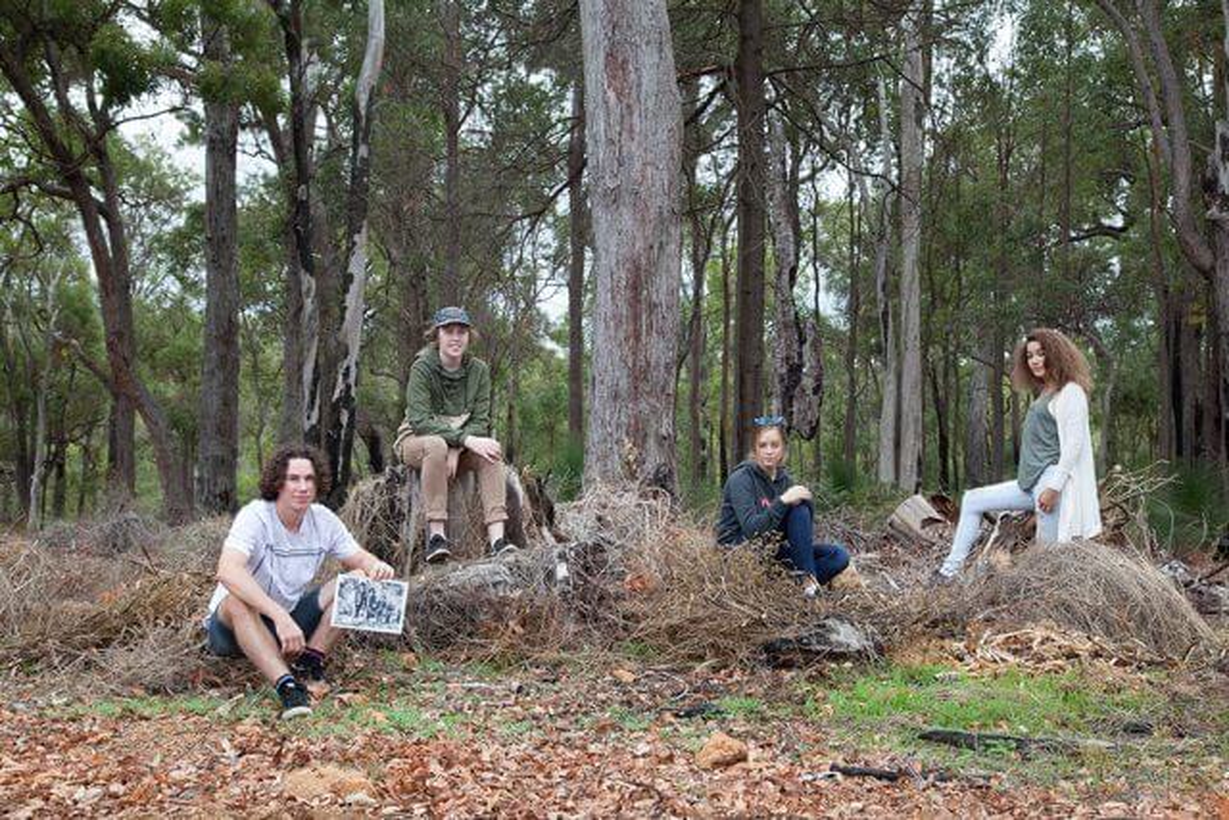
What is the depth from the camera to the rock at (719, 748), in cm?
439.8
